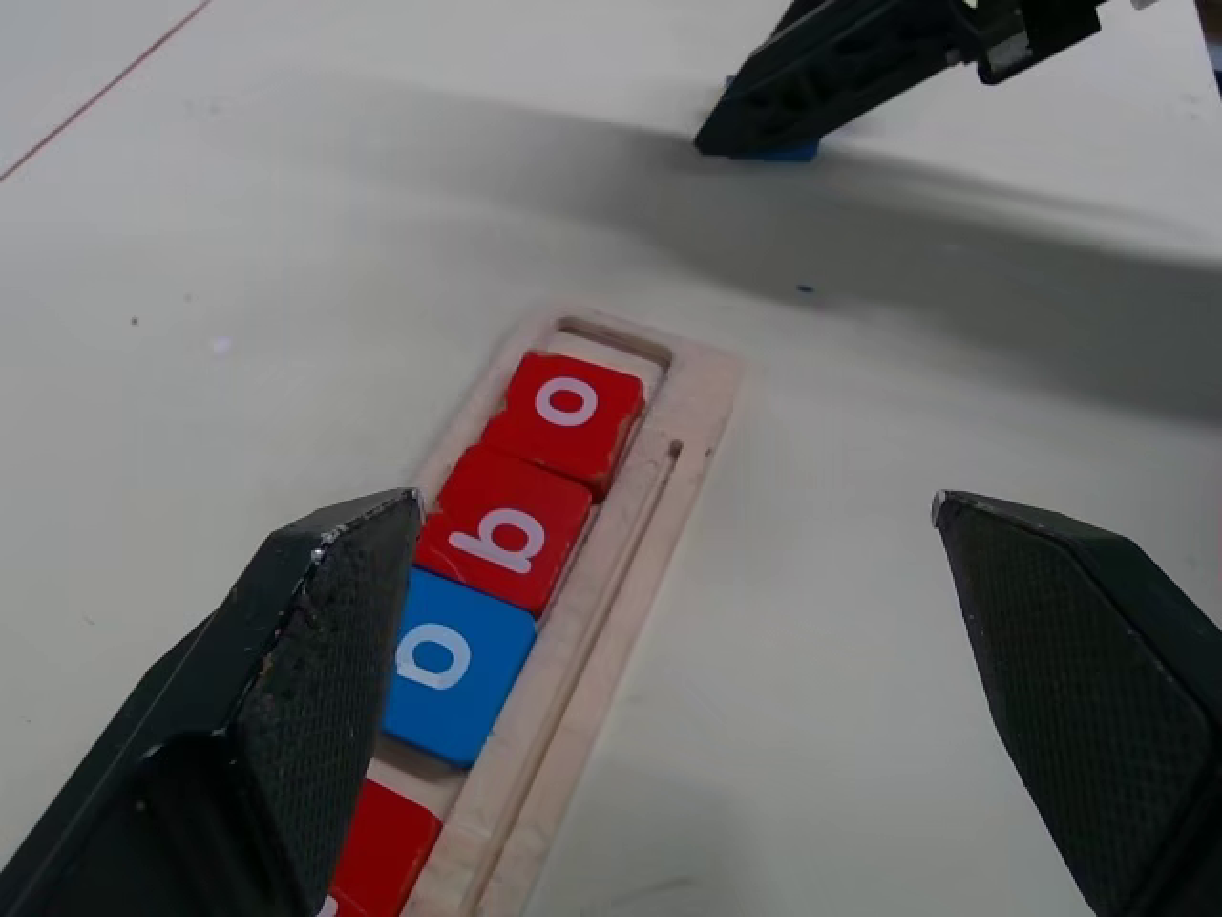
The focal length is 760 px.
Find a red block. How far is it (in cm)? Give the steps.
Pixel: (569, 409)
Edge pixels: (511, 385), (626, 442)
Apparent size = √((626 − 511)² + (442 − 385)²) = 128 px
Real size ≈ 3.1 cm
Distance = focal length × real size ÷ apparent size = 760 × 3.1 ÷ 128 = 18.4 cm
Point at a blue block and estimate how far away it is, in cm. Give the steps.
Pixel: (464, 644)
Edge pixels: (416, 746), (477, 593)
Apparent size = √((477 − 416)² + (746 − 593)²) = 165 px
Real size ≈ 3.1 cm
Distance = focal length × real size ÷ apparent size = 760 × 3.1 ÷ 165 = 14.3 cm
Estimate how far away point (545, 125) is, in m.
0.239
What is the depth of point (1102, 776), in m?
0.068
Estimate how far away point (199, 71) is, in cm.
24.1
